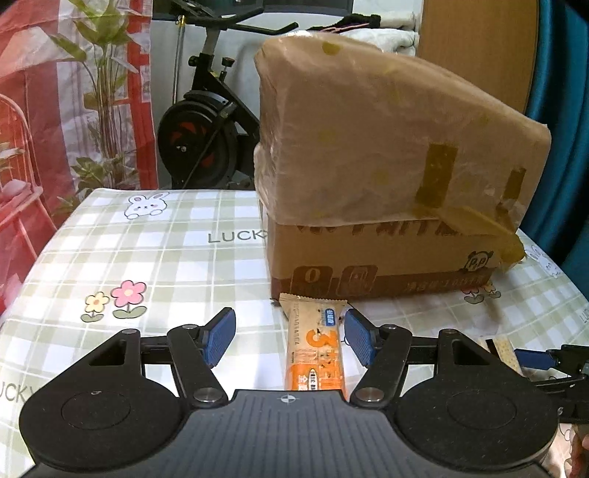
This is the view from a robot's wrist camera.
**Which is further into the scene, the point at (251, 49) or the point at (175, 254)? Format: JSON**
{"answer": "point at (251, 49)"}

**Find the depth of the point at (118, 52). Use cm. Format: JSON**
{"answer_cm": 58.1}

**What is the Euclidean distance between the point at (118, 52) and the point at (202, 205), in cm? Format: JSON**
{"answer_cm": 71.8}

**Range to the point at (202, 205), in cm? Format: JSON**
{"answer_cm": 39.3}

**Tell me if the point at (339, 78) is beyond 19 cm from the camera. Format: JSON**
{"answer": false}

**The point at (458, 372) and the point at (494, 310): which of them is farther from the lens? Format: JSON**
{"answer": "point at (494, 310)"}

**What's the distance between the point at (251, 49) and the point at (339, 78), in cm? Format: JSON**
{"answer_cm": 124.6}

